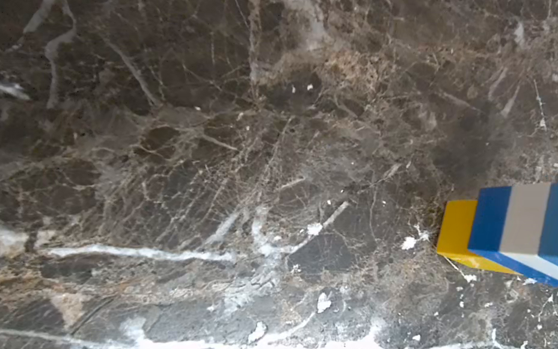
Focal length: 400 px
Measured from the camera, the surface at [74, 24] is 18 cm away.
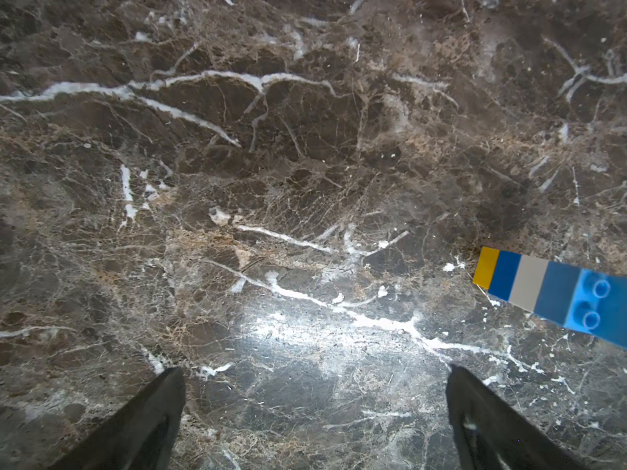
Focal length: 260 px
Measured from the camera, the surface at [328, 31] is 21 cm away.
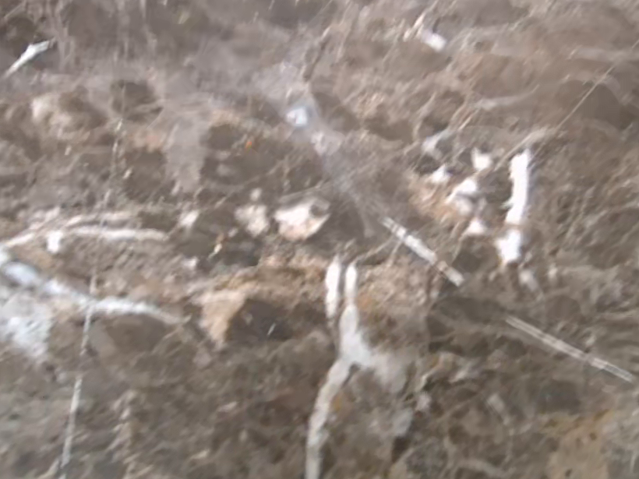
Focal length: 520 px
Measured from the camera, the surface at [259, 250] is 16 cm away.
